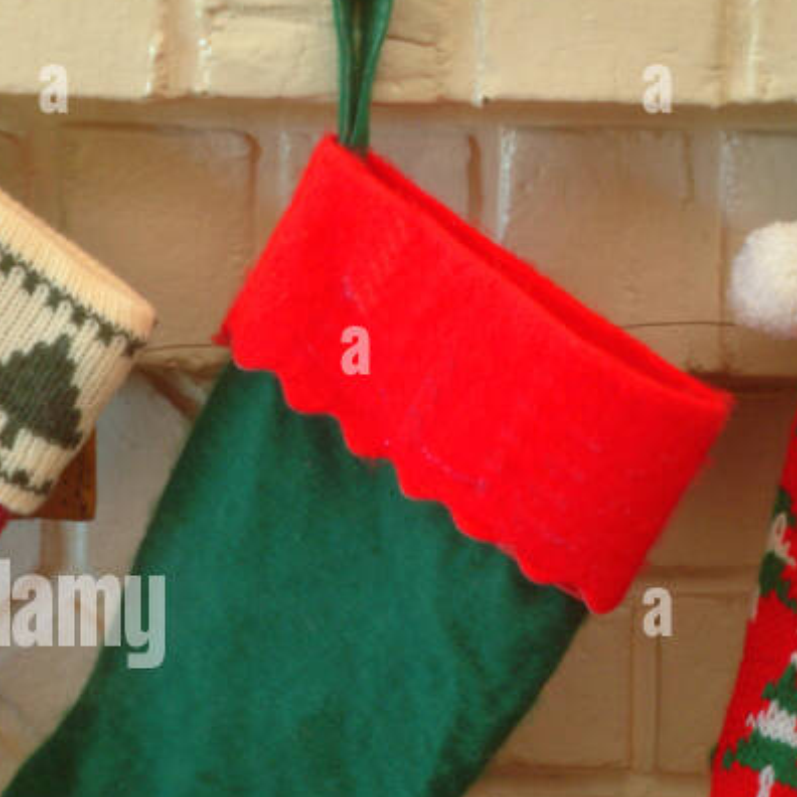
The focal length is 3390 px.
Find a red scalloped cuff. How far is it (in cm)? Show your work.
Location: (471, 377)
Endpoints: (276, 232), (663, 522)
Size in pixels = √((663 - 276)² + (522 - 232)²) = 484 px
Physical size ≈ 17.9 cm
Distance from the camera = focal length · physical size / size in pixels = 3390 · 17.9 / 484 = 125.4 cm
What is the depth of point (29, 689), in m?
1.417
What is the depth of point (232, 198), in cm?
135.5
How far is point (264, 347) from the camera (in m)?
1.296
